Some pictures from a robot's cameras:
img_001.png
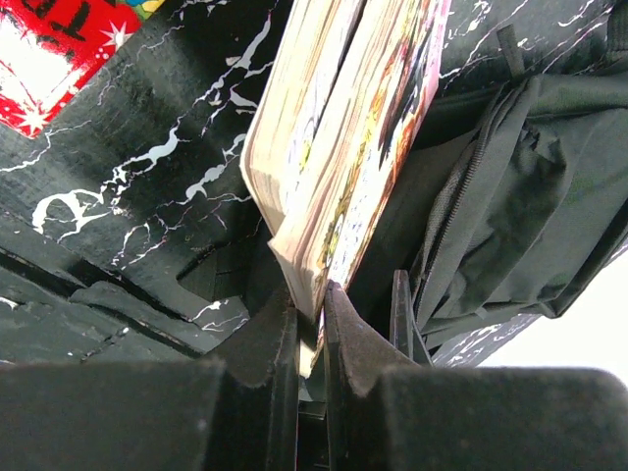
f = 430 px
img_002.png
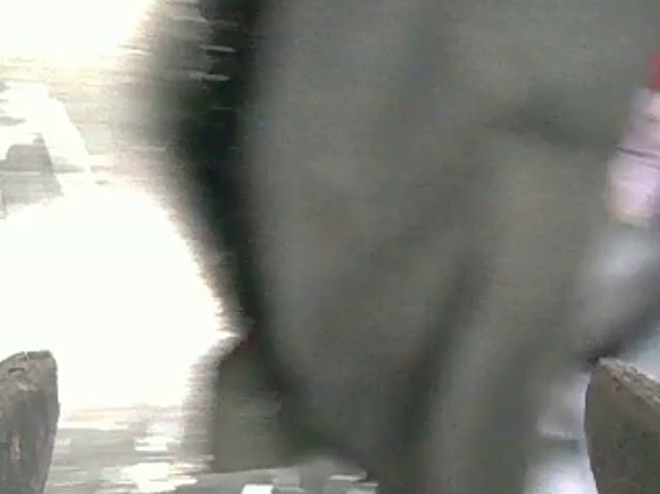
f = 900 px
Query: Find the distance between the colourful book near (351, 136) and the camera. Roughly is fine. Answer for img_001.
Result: About 112 millimetres
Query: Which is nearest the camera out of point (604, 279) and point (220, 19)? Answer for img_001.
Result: Point (220, 19)
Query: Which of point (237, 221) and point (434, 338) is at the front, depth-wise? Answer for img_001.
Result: Point (237, 221)
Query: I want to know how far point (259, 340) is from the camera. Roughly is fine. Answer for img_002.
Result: About 309 millimetres
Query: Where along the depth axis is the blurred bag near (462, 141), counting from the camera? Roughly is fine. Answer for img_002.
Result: About 251 millimetres
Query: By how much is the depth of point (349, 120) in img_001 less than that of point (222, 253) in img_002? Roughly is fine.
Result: 189 millimetres
